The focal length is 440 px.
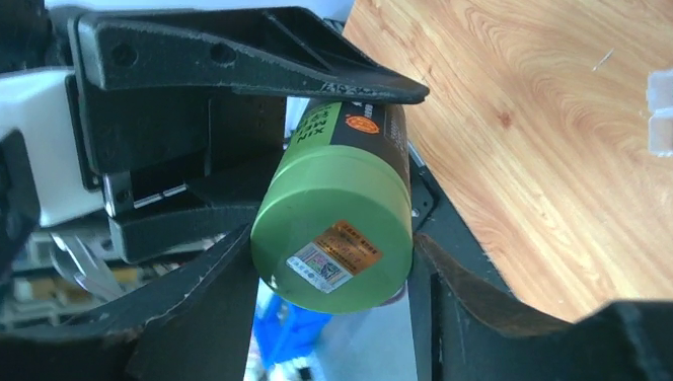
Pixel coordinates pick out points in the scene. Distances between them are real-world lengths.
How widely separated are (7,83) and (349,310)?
0.139 meters

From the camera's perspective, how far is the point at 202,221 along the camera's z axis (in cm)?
19.0

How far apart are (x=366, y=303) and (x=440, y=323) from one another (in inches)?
1.89

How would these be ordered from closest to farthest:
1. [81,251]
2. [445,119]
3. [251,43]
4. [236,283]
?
[236,283] → [251,43] → [445,119] → [81,251]

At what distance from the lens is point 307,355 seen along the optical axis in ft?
2.754

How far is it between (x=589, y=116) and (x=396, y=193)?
11.99 inches

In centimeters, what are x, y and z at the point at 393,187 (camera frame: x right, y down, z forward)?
(1.7, -0.1, 13.0)

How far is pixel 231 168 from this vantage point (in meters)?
0.214

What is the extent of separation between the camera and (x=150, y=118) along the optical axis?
17.3 cm

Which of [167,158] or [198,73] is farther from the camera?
[167,158]

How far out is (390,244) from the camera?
12.3 cm

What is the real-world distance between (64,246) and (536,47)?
0.685 m

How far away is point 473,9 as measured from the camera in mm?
458

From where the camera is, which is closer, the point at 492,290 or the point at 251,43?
the point at 492,290

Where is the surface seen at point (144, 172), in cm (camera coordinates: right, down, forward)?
(-8.1, -0.8, 18.5)

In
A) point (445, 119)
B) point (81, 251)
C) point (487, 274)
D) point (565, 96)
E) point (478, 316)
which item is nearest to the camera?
point (478, 316)

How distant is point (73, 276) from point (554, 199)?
669 mm

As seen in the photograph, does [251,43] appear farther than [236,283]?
Yes

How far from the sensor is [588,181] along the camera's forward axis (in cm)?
35.8

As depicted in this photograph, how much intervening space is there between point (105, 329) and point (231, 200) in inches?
5.12

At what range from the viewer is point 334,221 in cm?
12.2

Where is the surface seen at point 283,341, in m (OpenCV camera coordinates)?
(-0.091, 0.261, 0.755)

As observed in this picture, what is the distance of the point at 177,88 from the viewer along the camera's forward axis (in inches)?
6.95
